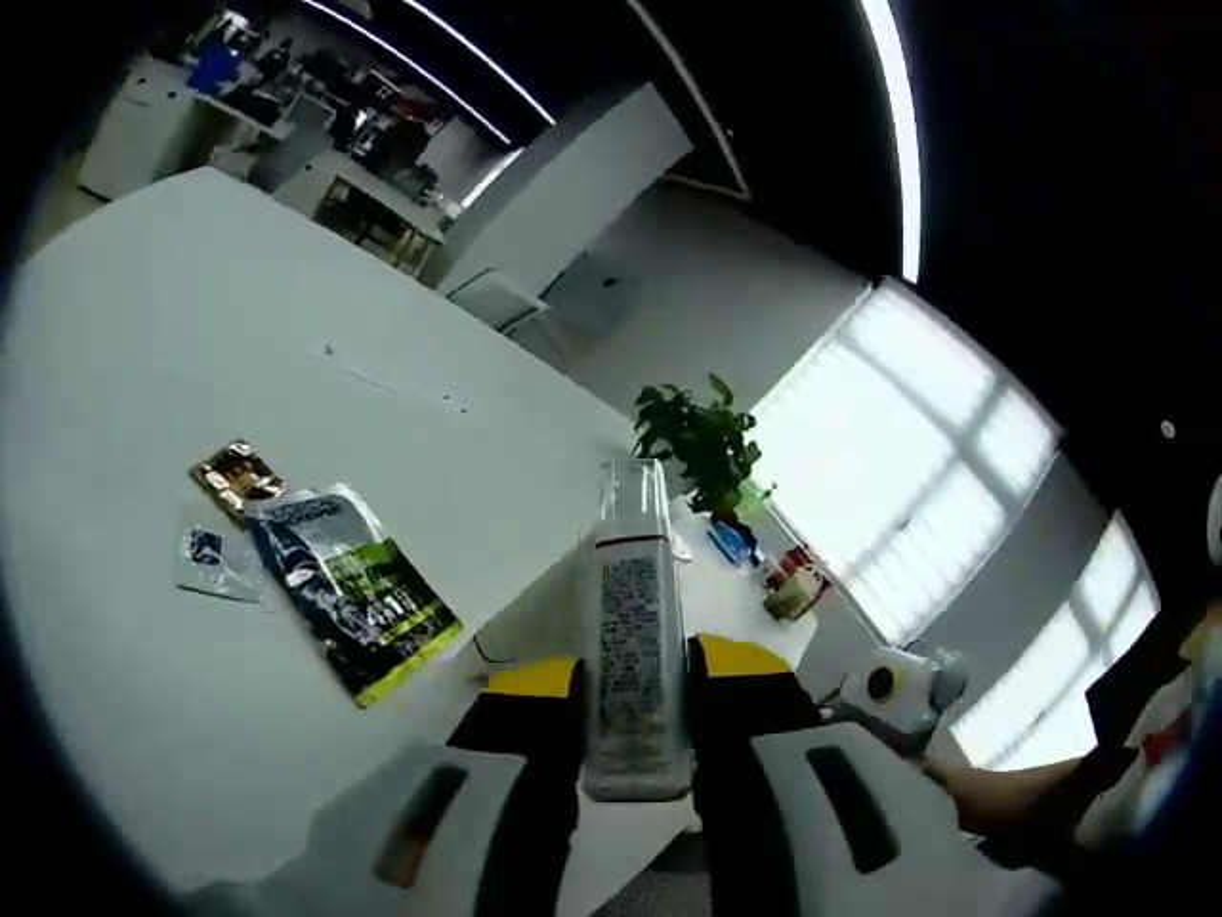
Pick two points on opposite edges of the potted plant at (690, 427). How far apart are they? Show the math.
Real size ≈ 34.6 cm
Edges: (646, 386), (745, 479)
Apparent size = √((745 - 646)² + (479 - 386)²) = 136 px
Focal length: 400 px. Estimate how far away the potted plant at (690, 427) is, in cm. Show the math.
Depth = focal length × real size / apparent size = 400 × 34.6 / 136 = 101.8 cm
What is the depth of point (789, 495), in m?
2.338
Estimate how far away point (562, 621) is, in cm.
24.4
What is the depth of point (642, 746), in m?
0.079
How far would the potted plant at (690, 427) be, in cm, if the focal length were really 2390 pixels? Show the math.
Depth = focal length × real size / apparent size = 2390 × 34.6 / 136 = 608.0 cm
